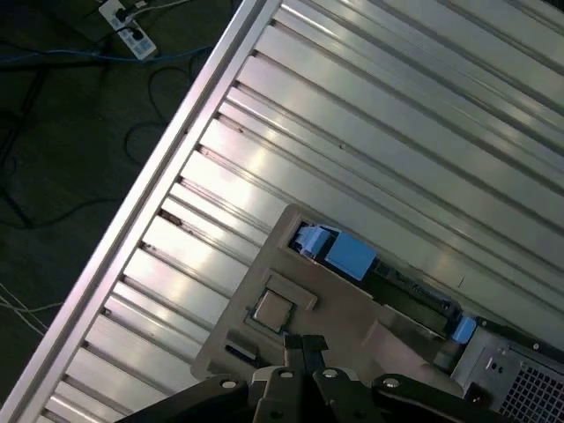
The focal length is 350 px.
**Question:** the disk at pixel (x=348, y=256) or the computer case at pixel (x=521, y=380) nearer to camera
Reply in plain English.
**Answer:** Looking at the disk at pixel (x=348, y=256) and the computer case at pixel (x=521, y=380), what sits nearer the lens is the disk.

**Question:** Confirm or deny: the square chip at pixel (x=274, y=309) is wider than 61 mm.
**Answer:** No

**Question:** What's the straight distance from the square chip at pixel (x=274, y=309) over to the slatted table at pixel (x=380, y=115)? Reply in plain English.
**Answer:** Straight-line distance, the square chip at pixel (x=274, y=309) to the slatted table at pixel (x=380, y=115): 236 mm.

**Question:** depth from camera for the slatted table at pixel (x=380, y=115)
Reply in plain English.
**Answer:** From the lens, the slatted table at pixel (x=380, y=115) is about 379 mm away.

